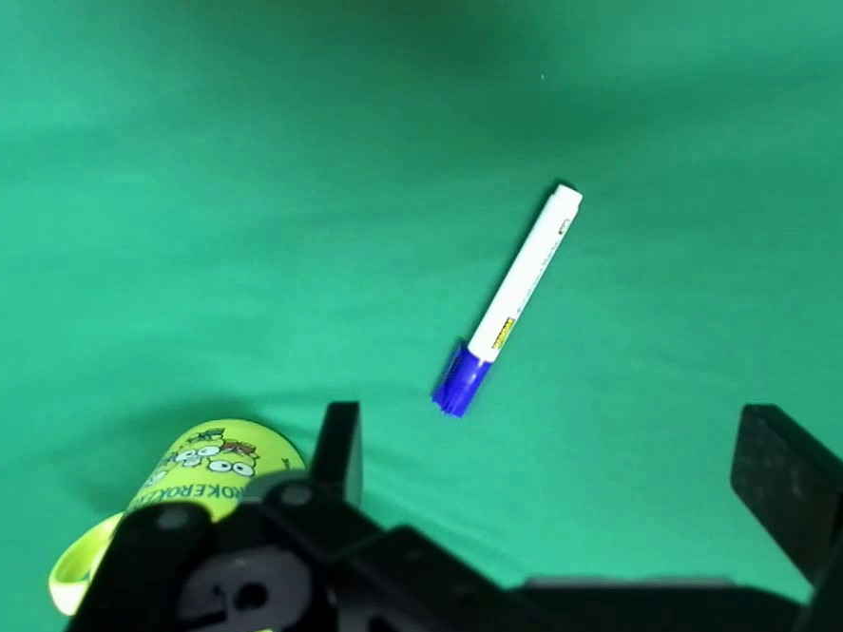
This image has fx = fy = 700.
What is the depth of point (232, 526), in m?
0.12
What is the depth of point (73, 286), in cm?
35.6
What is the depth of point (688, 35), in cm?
32.8
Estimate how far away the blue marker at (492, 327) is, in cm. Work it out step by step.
Real size ~ 13.2 cm
Edge pixels: (443, 410), (575, 191)
Size in pixels = sqrt((575 - 443)**2 + (410 - 191)**2) = 256 px
Depth = focal length * real size / size in pixels = 700 * 13.2 / 256 = 36.1 cm
